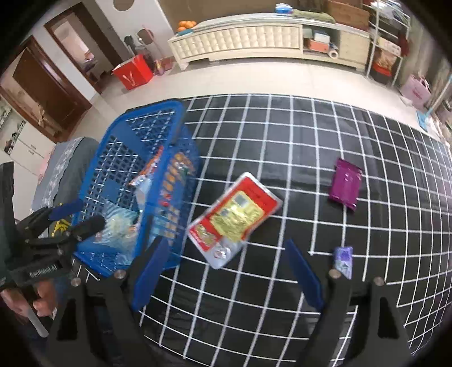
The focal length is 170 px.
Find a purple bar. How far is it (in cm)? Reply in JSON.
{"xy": [346, 185], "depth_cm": 23.5}
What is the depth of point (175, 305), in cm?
23.7
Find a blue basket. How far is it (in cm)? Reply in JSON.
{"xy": [134, 138], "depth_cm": 30.5}
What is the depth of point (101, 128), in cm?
142.7
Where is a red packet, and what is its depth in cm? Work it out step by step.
Position in the image: (222, 231)
Edge pixels: (201, 251), (264, 187)
Span in the image = sqrt((264 - 201)^2 + (251 - 187)^2) = 90 px
Actual span: about 14.3 cm
Depth = focal length * actual span / span in the image = 170 * 14.3 / 90 = 27.0 cm
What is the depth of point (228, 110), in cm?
37.0
